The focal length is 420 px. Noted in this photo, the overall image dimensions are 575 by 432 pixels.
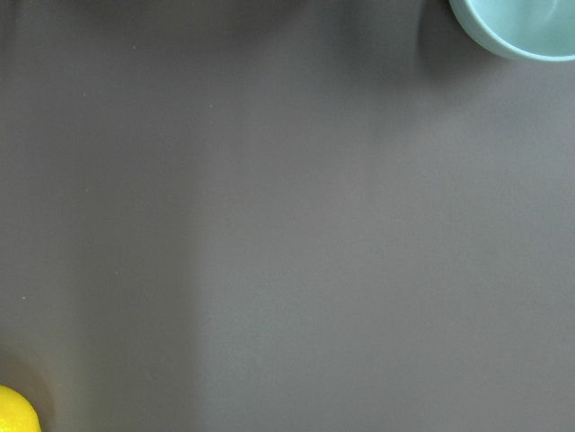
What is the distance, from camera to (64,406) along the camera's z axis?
324 millimetres

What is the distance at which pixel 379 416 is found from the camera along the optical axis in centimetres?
34.1

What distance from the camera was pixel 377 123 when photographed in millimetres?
314

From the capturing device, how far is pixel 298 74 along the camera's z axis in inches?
12.06

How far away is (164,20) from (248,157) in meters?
0.113

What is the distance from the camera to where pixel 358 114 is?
1.025 feet

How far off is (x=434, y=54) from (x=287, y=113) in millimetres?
118

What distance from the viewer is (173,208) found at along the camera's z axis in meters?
0.312

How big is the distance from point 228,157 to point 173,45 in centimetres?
8.8

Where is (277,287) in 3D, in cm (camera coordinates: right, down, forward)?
(-0.9, 5.7, 32.4)

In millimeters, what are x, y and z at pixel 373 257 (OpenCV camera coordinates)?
(66, 34, 325)

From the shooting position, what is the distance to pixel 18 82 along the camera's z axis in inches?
11.62

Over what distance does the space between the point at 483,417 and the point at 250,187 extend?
0.891 ft

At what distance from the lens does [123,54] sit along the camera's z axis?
0.975ft

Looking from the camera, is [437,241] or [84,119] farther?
[437,241]

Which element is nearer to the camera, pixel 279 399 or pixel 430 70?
pixel 430 70

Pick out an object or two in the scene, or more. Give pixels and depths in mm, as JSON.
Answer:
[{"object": "bowl", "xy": [522, 28], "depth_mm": 305}, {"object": "lemon", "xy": [14, 415], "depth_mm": 289}]

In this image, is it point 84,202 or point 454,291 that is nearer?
point 84,202
